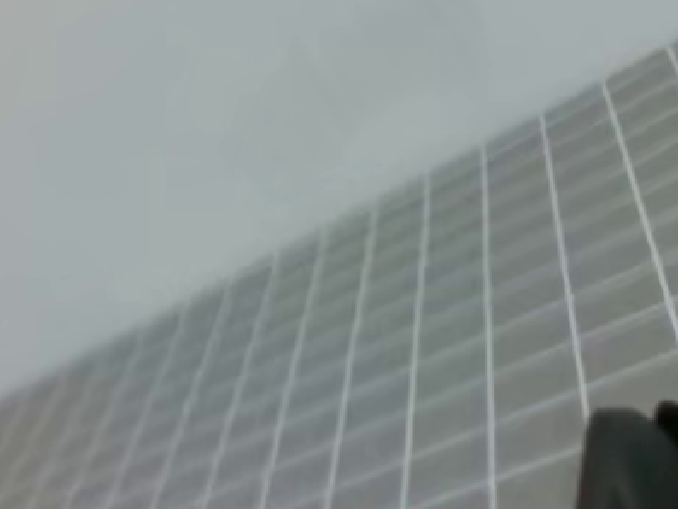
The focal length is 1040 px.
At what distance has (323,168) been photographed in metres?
0.808

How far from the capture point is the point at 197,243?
2.785 feet

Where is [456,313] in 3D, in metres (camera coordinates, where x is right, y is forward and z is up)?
(0.068, 0.611, -0.034)

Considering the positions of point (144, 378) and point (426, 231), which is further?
point (144, 378)

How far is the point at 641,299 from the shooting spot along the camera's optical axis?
0.520 m

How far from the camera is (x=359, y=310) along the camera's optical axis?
0.688 metres

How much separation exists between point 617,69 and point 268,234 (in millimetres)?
289

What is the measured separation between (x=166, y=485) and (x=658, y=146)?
1.190 feet

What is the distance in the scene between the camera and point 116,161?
81.2cm

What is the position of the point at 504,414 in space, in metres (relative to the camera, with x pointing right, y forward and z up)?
(0.079, 0.507, -0.077)

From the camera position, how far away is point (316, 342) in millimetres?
686

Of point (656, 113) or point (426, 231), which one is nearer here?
point (656, 113)

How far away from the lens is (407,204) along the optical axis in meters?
0.784

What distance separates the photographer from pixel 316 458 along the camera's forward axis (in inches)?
22.50

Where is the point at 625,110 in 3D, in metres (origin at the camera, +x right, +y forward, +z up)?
(0.186, 0.701, 0.094)

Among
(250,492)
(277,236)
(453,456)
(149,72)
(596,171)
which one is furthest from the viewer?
(277,236)

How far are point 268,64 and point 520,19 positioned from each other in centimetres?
18.0

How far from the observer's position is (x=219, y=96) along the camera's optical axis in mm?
780

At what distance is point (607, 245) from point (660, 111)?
135mm

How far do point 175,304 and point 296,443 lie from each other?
1.031 ft

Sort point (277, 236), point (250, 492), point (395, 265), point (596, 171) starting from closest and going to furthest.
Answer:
point (250, 492)
point (596, 171)
point (395, 265)
point (277, 236)

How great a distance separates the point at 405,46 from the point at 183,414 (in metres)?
0.305
